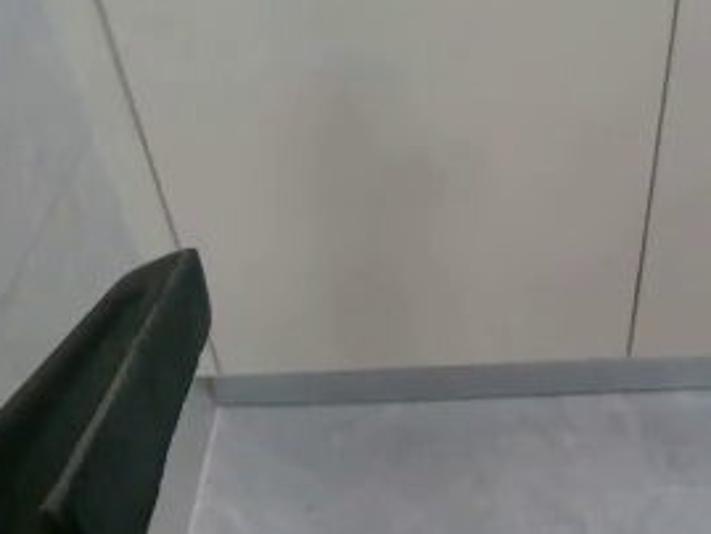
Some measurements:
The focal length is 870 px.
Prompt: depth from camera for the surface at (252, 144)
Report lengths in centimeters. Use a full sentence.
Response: The distance between the camera and the surface at (252, 144) comes out to 70.5 centimeters.

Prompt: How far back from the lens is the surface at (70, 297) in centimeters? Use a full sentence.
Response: The camera sees the surface at (70, 297) at a depth of 66.1 centimeters.

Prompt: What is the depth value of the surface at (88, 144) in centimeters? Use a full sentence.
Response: Along the camera's viewing axis, the surface at (88, 144) is 70.3 centimeters out.

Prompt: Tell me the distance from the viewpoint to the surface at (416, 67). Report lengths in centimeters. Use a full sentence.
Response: The surface at (416, 67) is at a depth of 65.1 centimeters.

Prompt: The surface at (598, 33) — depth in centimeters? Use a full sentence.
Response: Seen from the camera, the surface at (598, 33) lies at a depth of 62.2 centimeters.

